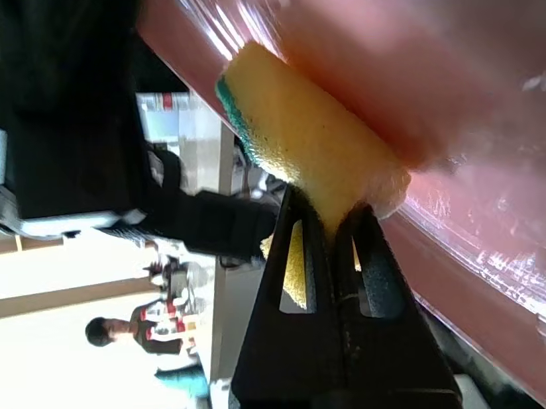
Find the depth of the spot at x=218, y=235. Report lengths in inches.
around 19.9 in
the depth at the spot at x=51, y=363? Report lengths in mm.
around 3442 mm
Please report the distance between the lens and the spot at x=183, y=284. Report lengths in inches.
around 76.5 in
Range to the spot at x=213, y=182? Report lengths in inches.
around 52.2 in
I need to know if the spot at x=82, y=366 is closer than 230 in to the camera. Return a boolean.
true
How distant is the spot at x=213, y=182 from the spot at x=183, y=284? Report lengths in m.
around 0.784 m
